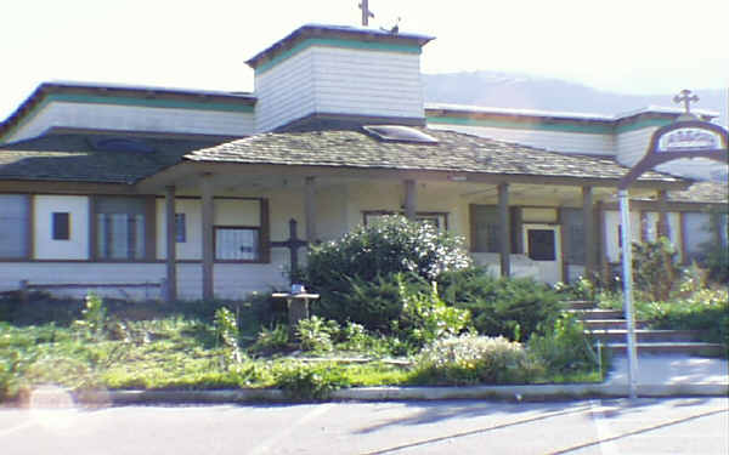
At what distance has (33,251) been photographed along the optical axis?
19062mm

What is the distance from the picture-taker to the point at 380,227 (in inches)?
631

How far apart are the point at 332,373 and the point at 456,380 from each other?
1530mm

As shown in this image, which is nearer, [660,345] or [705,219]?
[660,345]

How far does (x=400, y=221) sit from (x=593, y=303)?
425 centimetres

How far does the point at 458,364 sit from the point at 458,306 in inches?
136

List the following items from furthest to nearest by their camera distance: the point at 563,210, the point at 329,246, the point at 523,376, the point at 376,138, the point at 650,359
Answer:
the point at 563,210 → the point at 376,138 → the point at 329,246 → the point at 650,359 → the point at 523,376

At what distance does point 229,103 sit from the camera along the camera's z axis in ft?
79.2

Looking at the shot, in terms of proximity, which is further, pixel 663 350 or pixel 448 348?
pixel 663 350

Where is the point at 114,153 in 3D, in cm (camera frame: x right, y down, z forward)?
(-607, -180, 2161)

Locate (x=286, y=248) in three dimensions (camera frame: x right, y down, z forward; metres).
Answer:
(-1.81, 0.48, 20.56)

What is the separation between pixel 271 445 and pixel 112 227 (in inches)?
507

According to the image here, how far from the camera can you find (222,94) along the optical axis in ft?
78.5

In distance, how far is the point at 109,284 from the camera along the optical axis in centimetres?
1919

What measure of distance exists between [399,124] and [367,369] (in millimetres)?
12041

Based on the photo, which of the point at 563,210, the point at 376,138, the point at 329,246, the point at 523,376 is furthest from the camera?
the point at 563,210

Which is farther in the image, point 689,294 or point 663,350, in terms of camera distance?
point 689,294

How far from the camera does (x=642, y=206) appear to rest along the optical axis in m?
24.8

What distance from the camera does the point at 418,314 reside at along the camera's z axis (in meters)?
13.8

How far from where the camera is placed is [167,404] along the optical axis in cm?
1031

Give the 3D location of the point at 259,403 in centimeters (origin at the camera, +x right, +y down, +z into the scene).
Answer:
(-123, 206, 1039)

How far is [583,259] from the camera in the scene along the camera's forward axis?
24031 mm

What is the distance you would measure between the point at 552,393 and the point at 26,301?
1095 centimetres
